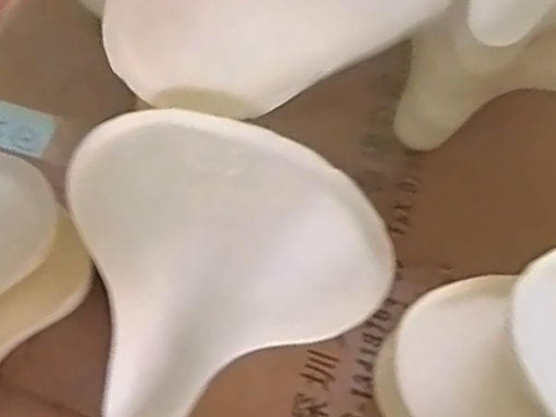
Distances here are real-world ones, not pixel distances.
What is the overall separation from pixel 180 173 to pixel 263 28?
0.467ft

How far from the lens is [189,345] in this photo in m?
0.56

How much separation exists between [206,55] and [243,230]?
0.14 meters

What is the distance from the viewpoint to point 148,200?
0.58 metres

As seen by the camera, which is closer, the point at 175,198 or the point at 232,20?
the point at 232,20

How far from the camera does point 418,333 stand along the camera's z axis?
1.821ft

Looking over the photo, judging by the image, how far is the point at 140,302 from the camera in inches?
22.49

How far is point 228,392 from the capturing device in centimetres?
62.4

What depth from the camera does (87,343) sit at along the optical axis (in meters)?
0.61

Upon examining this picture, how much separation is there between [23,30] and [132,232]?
310 millimetres

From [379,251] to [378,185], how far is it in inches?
6.24

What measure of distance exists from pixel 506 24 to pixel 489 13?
0.050ft

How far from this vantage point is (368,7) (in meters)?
0.51

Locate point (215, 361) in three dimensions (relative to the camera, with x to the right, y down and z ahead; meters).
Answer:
(-0.050, 0.115, 0.559)

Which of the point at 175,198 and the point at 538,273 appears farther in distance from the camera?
the point at 175,198

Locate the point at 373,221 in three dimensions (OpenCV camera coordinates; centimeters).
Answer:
(7.1, 0.8, 56.6)

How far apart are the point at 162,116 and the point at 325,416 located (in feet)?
0.93

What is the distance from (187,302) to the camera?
0.57 meters

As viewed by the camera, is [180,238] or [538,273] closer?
[538,273]

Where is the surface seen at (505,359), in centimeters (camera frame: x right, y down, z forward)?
(15.3, 10.1, 53.4)

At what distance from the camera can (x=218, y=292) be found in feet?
1.86
